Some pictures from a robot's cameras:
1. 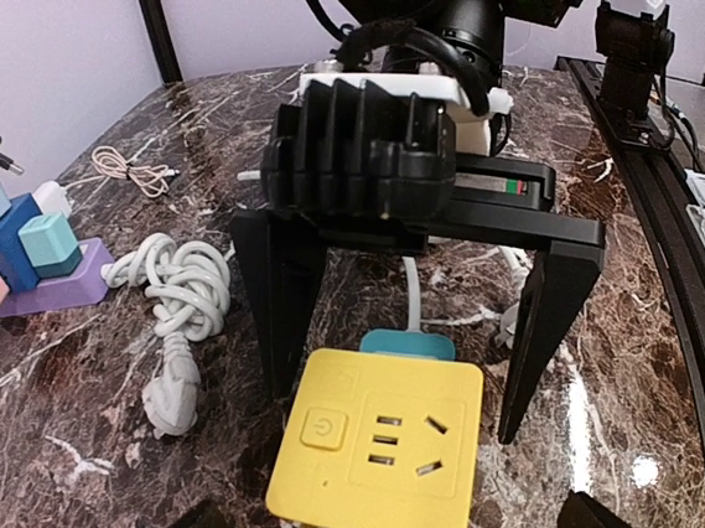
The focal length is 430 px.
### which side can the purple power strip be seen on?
left

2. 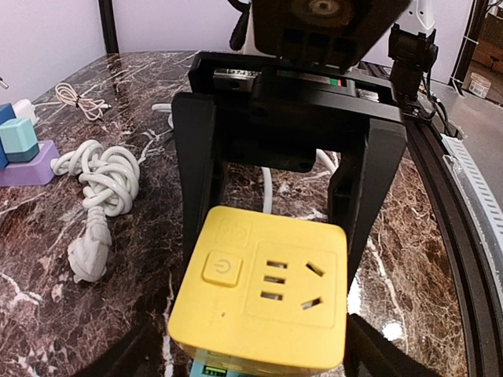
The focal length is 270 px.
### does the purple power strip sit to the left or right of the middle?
left

